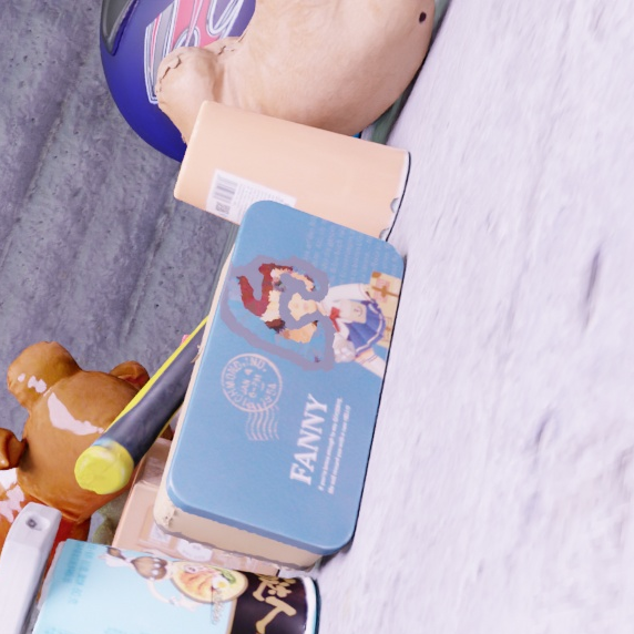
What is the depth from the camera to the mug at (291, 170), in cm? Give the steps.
Edges: (185, 154), (400, 207)
True size across the line of sight: about 13.0 cm
Size in pixels = sqrt((400 - 185)^2 + (207 - 154)^2) = 221 px
Focal length: about 1020 px
Depth = focal length * true size / size in pixels = 1020 * 13.0 / 221 = 60.0 cm
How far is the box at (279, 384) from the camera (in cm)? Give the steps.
Edges: (340, 224), (246, 556)
True size across the line of sight: about 16.4 cm
Size in pixels = sqrt((340 - 246)^2 + (556 - 224)^2) = 345 px
Depth = focal length * true size / size in pixels = 1020 * 16.4 / 345 = 48.5 cm
